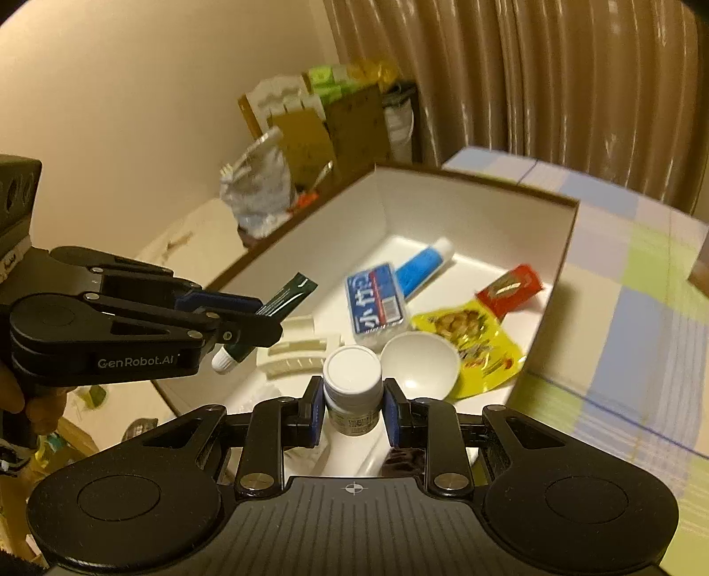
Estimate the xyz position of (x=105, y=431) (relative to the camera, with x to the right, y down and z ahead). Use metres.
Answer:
(-0.644, 0.334, 0.633)

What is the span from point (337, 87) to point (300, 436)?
3.670 ft

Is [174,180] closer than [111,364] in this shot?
No

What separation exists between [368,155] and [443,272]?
0.84 metres

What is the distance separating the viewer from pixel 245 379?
0.31 m

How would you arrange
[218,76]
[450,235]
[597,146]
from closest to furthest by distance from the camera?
[450,235] → [597,146] → [218,76]

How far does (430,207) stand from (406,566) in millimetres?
363

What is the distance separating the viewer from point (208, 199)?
130.5 centimetres

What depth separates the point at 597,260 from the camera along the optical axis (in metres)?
0.31

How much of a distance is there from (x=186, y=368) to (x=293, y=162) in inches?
39.85

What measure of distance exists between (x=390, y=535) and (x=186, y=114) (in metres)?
1.47

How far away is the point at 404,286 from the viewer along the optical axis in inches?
13.23

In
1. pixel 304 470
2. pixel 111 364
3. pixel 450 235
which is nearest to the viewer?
pixel 111 364

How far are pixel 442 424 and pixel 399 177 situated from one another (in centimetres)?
32.6

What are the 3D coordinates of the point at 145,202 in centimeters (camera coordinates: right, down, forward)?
(-85.1, -42.3, 111.2)

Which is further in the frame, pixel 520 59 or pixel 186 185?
pixel 186 185

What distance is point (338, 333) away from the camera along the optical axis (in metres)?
0.31

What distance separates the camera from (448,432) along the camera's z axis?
78mm

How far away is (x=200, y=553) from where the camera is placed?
0.112 ft

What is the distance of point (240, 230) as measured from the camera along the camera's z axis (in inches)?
36.83

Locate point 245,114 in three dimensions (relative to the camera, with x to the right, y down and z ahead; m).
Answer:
(-0.398, -0.717, 1.037)

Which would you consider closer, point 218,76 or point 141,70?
point 141,70

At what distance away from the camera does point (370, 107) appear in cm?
98.5
